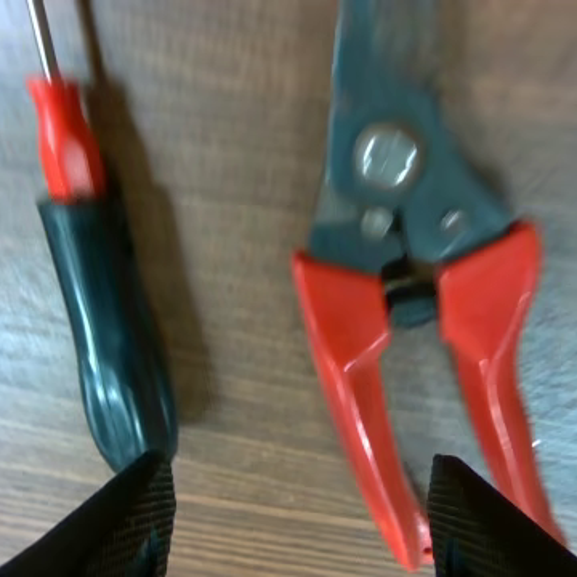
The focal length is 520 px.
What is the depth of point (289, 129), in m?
0.11
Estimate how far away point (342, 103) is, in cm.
9.6
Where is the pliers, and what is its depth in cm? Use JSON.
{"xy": [412, 217], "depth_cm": 10.3}
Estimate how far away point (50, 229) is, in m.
0.11
